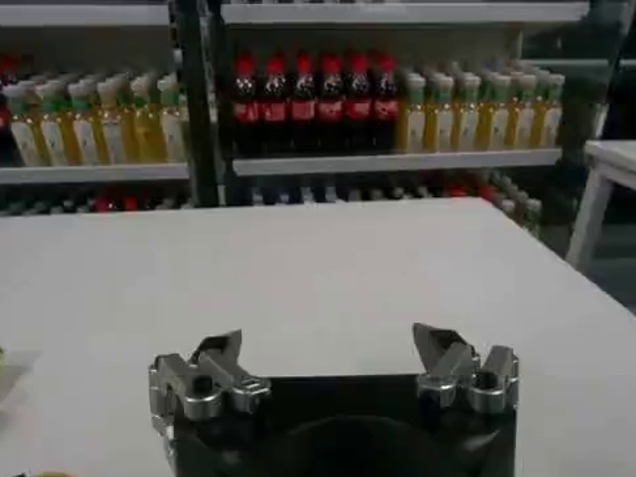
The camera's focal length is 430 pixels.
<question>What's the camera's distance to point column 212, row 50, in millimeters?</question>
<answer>963</answer>
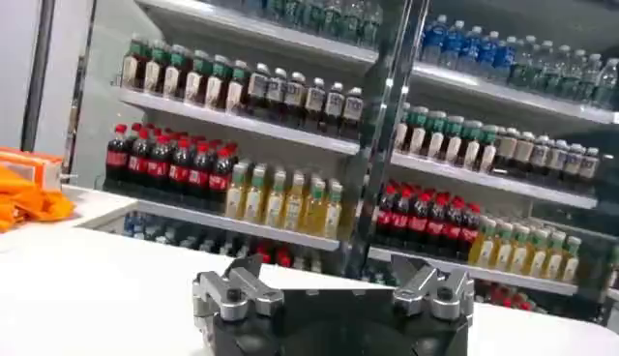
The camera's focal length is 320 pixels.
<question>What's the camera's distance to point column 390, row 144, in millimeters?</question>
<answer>1069</answer>
